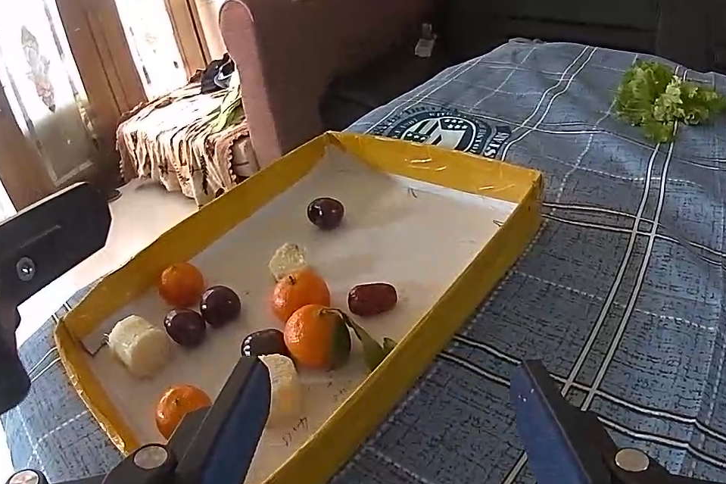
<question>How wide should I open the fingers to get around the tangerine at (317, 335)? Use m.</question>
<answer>0.037 m.</answer>
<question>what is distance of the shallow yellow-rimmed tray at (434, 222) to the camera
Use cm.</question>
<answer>36.8 cm.</answer>
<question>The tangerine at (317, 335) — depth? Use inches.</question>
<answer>9.9 in.</answer>
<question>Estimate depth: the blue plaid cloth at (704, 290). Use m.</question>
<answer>0.254 m.</answer>
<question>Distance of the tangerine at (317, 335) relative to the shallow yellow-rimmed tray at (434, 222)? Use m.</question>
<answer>0.155 m.</answer>
